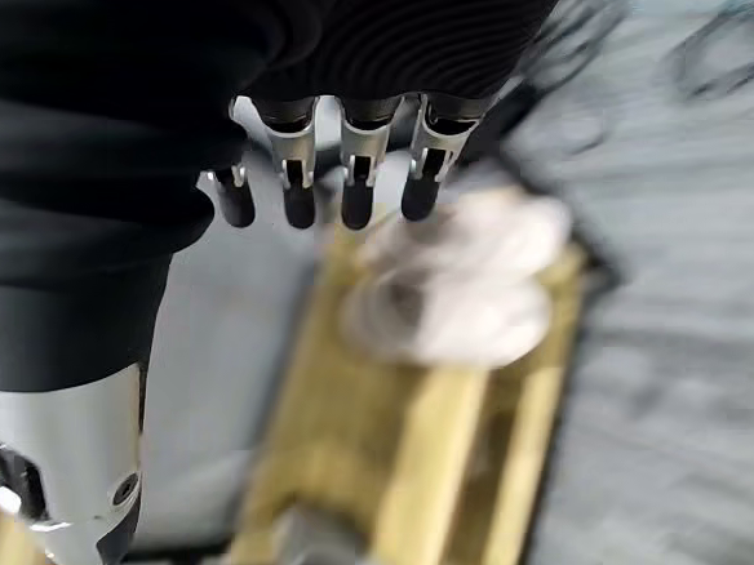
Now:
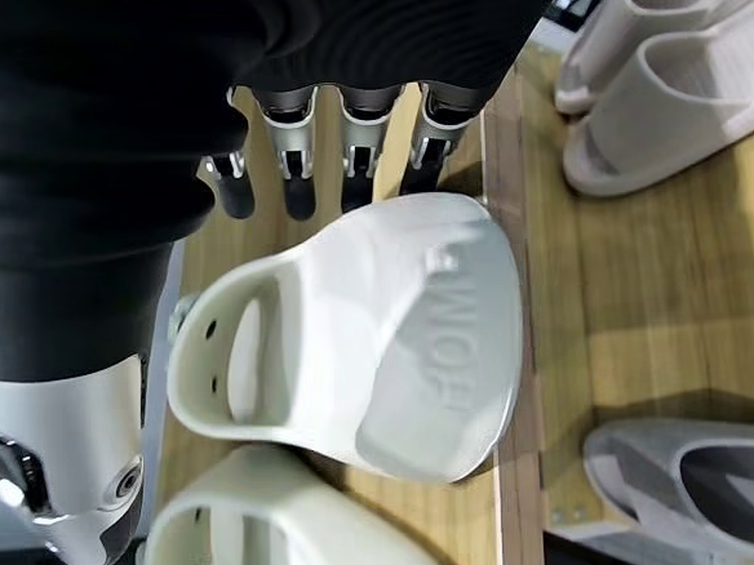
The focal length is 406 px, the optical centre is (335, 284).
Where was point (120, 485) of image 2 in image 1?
on the gripper
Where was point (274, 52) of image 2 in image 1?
on the gripper
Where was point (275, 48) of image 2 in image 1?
on the gripper
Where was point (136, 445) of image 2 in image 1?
on the gripper
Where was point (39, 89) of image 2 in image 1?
on the gripper
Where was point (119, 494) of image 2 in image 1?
on the gripper
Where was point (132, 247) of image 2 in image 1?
on the gripper
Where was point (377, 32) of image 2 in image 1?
on the gripper
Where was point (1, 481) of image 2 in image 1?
on the gripper
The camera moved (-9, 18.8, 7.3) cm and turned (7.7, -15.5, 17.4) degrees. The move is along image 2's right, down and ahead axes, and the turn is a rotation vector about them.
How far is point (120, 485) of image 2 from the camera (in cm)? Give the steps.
Same point in image 1: it moves with the camera, so can't triangulate
Estimated depth ≈ 7.4 cm
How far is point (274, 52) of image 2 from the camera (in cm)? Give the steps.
Same point in image 1: it moves with the camera, so can't triangulate
Estimated depth ≈ 6.2 cm
